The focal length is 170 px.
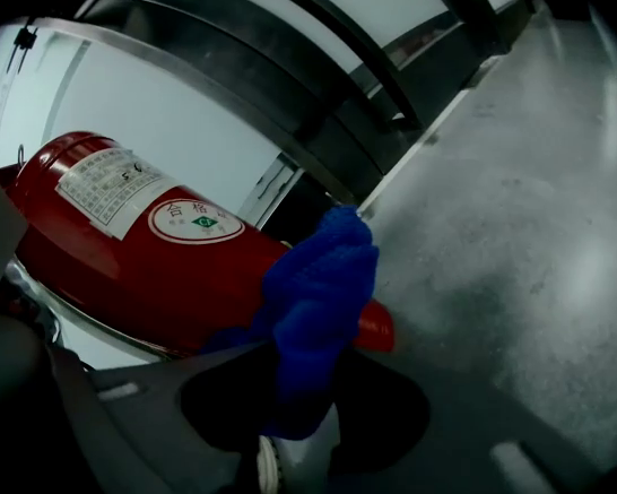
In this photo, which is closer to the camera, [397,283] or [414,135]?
[397,283]

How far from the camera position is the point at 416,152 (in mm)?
347

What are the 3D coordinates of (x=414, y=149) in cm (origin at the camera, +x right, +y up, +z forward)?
(26.0, 24.4, 35.5)

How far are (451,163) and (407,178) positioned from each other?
9.7cm

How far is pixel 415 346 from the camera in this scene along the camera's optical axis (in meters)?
0.171

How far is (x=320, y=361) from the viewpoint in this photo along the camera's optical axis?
78 millimetres

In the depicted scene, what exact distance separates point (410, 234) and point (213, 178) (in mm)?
386

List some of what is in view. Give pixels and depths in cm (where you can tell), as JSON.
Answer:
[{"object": "bunched blue fleecy cloth", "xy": [319, 297], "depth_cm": 8.4}, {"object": "white printed label", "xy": [115, 184]}]

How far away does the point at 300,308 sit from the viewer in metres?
0.085

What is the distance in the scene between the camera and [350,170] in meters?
0.368

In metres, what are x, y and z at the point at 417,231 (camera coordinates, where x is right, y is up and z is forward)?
(0.180, 0.028, 0.254)

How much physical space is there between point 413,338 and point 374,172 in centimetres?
35.9

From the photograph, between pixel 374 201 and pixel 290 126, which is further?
pixel 374 201

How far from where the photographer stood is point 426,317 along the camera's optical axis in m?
0.180

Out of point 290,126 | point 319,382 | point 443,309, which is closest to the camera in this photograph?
point 319,382

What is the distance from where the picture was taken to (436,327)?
164 mm

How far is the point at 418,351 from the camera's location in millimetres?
164

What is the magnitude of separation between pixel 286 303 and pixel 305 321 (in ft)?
0.055
